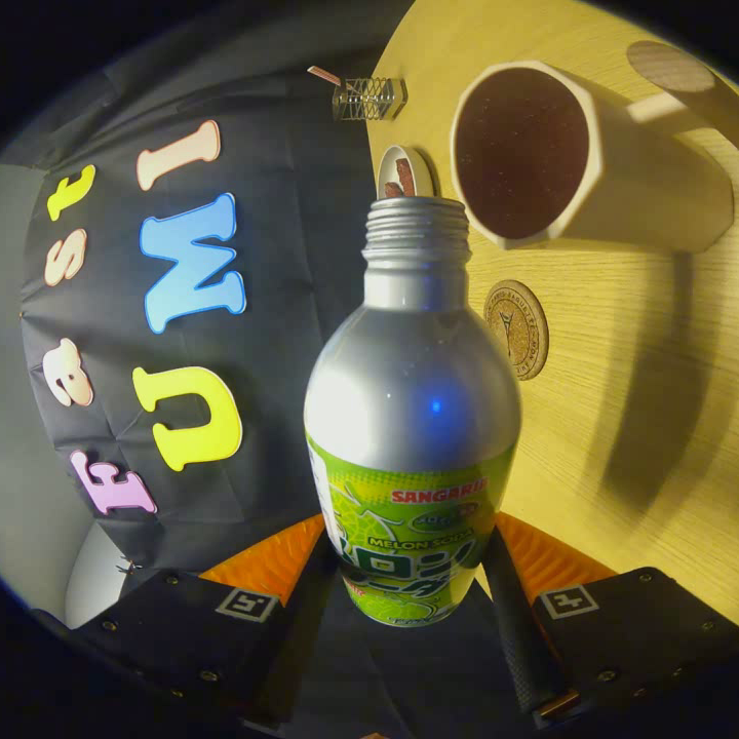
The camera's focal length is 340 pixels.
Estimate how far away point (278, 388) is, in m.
0.753
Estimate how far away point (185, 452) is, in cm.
74.7
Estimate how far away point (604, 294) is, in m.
0.185
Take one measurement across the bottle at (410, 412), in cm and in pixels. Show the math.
Physical size ≈ 5.9 cm
Endpoints: (305, 412), (519, 412)
Apparent size = 519 - 305 = 214 px
